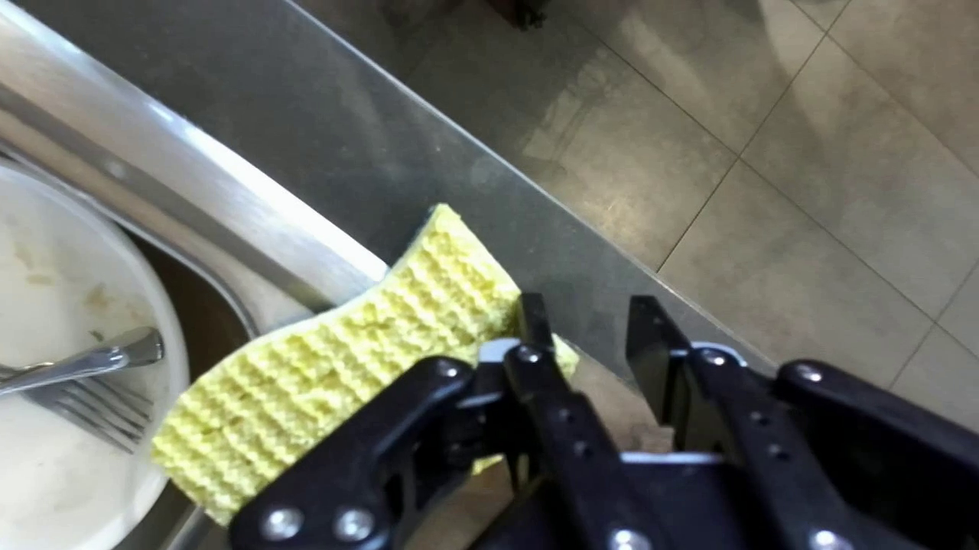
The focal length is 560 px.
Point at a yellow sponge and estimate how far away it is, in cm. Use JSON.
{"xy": [330, 374], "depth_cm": 16.6}
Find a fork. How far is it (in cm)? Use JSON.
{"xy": [68, 396], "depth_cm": 27.9}
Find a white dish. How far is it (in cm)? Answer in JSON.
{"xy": [61, 488], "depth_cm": 28.3}
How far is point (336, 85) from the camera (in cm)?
17.3
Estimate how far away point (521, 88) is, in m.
1.049
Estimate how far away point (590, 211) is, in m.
1.100
